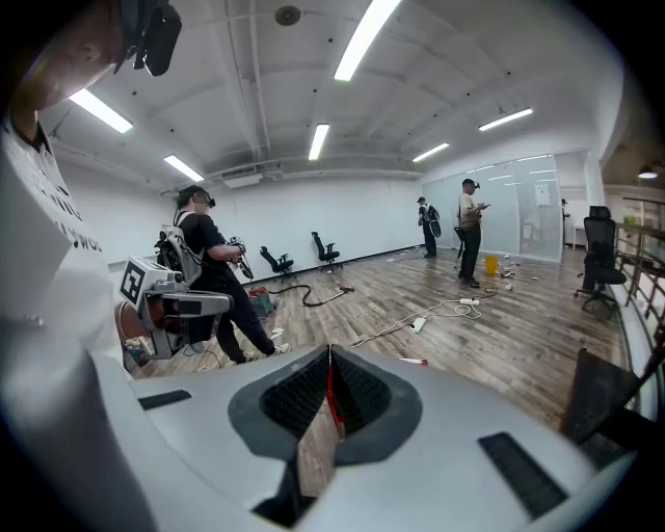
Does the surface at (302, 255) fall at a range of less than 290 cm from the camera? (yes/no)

no

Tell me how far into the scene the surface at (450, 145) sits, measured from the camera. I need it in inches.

That's 130.2 in.

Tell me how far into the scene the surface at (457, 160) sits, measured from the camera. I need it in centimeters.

Maybe 334.9 cm.

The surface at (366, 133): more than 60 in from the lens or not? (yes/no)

yes

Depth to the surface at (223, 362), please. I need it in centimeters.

130.0 cm.

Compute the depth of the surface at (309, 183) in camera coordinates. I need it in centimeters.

The surface at (309, 183) sits about 425.5 cm away.

